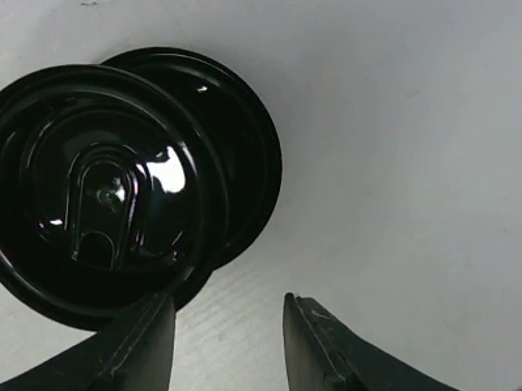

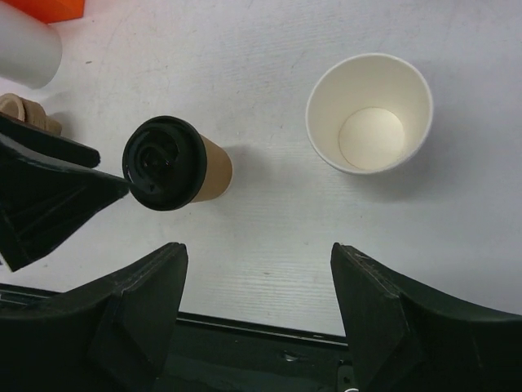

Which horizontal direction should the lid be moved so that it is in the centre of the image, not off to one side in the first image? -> right
